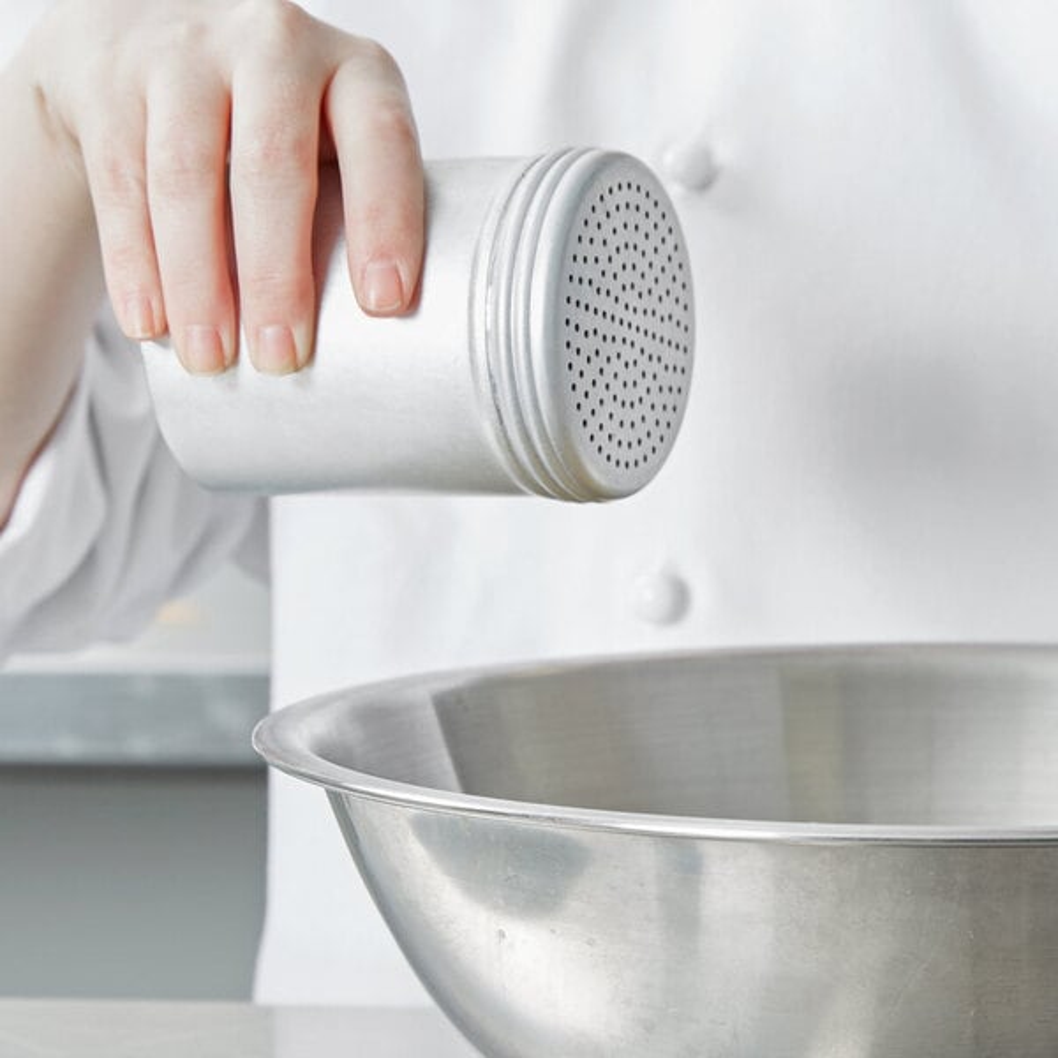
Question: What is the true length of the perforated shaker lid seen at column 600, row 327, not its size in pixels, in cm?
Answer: 6.8 cm

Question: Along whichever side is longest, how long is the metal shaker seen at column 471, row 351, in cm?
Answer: 10.6 cm

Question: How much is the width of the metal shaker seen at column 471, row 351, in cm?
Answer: 6.6 cm

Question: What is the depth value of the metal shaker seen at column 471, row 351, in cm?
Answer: 52.9 cm

